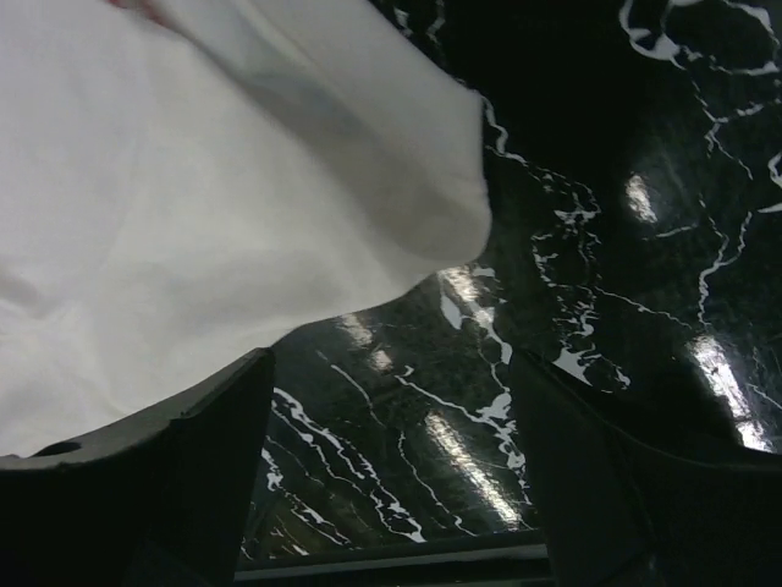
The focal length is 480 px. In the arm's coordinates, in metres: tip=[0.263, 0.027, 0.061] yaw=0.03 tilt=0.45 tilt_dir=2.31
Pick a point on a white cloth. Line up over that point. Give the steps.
White cloth: pixel (191, 214)
Going straight down, the gripper lands at: (427, 288)
Offset right in the image ≈ -0.097 m
Offset up in the image ≈ 0.024 m
Image right, in the arm's axes = (cos(yaw), sin(yaw)) = (cos(0.03), sin(0.03)) = (1.000, 0.030)
Image up, in the arm's axes = (-sin(yaw), cos(yaw)) = (-0.030, 1.000)
Move = offset right * image right + offset up * image up = -0.097 * (1.000, 0.030) + 0.024 * (-0.030, 1.000) = (-0.098, 0.021) m
New position = tip + move = (0.263, 0.027) + (-0.098, 0.021) = (0.165, 0.048) m
Distance to move = sqrt((-0.098)^2 + 0.021^2) = 0.100 m
Lined up already (within 0.02 m)? 0.100 >= 0.02, so no
